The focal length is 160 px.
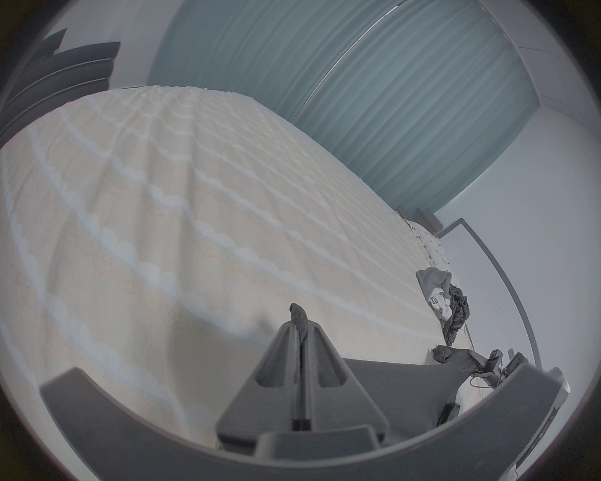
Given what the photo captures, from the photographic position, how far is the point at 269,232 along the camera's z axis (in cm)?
22.3

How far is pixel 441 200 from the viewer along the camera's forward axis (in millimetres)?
1392

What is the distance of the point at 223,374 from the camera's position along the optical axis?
0.320 ft

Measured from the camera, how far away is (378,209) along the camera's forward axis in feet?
2.59

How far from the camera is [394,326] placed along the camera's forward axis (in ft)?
0.89

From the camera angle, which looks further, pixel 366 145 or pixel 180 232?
pixel 366 145

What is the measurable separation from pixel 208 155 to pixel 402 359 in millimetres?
505

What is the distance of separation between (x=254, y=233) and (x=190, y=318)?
0.405 ft

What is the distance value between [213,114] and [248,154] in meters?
0.22

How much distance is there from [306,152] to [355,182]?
0.38m

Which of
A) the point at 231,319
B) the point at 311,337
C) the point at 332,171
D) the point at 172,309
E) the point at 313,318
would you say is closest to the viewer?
the point at 311,337

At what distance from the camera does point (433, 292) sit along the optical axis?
48.0cm

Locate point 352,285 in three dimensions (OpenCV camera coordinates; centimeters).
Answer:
(9.3, 7.8, 26.8)

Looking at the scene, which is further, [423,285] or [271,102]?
[271,102]

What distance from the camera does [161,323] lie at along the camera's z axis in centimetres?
9.2

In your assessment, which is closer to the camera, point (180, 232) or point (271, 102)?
point (180, 232)

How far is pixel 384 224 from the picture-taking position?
2.254 ft

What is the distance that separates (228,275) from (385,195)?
166.4cm

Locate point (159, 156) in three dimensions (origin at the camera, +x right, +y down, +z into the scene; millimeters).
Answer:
(-199, -120, 171)

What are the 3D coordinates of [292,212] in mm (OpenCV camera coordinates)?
(-12, -50, 287)

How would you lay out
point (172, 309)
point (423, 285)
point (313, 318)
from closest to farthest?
point (172, 309) < point (313, 318) < point (423, 285)

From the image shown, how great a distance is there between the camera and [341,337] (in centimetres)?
18.7

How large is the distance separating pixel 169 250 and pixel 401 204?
1.86m
